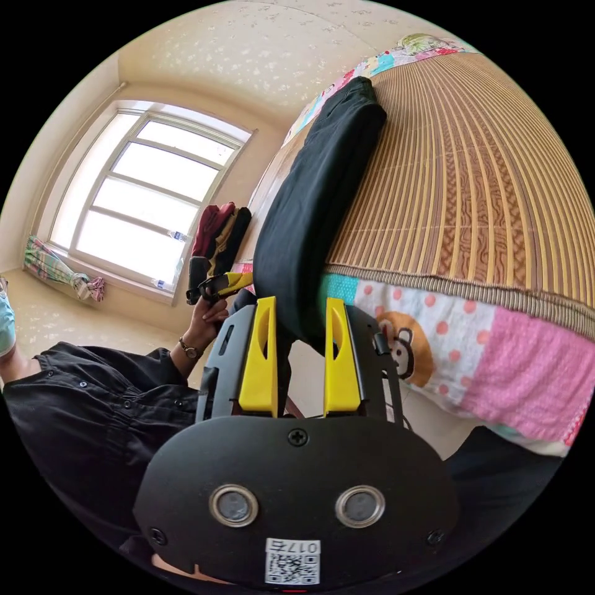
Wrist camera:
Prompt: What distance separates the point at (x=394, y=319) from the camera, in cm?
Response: about 12.5 centimeters

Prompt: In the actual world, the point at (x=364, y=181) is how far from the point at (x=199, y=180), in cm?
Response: about 186.7 centimeters

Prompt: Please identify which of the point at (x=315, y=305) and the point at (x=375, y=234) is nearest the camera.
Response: the point at (x=375, y=234)

